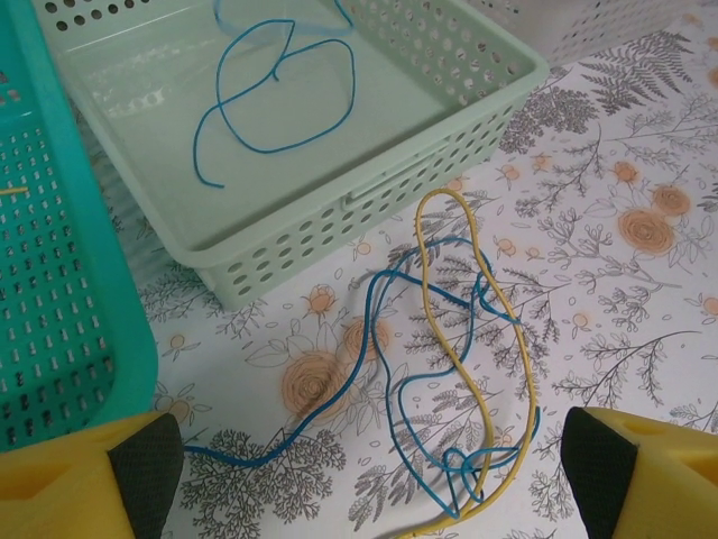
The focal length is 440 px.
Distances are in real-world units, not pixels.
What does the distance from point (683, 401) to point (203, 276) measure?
282mm

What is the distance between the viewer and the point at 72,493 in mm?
62

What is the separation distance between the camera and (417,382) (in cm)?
25.8

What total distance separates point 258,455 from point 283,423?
20mm

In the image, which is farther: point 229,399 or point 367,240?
point 367,240

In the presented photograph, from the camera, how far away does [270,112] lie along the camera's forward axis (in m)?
0.358

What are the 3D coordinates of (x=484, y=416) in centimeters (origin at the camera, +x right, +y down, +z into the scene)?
(6.9, 8.3, 24.9)

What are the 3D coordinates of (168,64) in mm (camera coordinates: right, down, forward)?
(-171, -181, 381)

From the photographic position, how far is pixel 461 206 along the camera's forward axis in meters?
0.321

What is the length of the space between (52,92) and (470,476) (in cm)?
29.1

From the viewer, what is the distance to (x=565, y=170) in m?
0.342

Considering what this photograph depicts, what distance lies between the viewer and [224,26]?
409 mm

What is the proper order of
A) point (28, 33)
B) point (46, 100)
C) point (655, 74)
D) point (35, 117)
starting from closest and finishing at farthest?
point (46, 100) < point (28, 33) < point (35, 117) < point (655, 74)

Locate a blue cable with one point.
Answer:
(269, 97)

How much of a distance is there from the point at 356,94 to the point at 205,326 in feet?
0.750

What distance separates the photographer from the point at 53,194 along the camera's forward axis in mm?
310

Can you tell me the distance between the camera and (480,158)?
0.334 m

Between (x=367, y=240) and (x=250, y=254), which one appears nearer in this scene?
(x=250, y=254)
